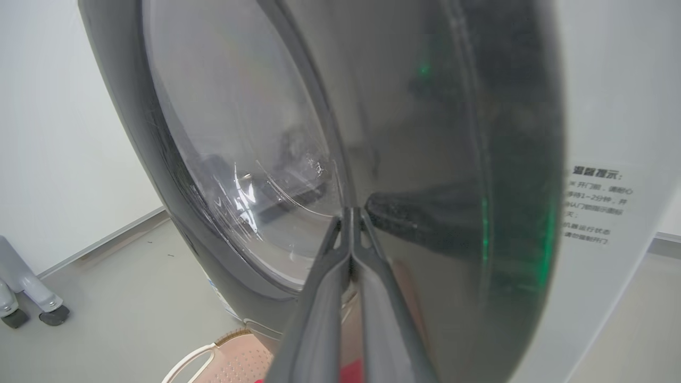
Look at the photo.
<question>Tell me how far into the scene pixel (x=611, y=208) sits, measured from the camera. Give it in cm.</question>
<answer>12.4 centimeters</answer>
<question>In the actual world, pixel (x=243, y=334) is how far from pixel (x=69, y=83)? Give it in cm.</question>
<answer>85.8 centimeters</answer>
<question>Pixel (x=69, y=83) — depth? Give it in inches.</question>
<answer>27.5 inches</answer>
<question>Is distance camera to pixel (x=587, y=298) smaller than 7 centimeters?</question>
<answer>no</answer>
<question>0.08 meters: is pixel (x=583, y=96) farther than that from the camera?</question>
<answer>yes</answer>
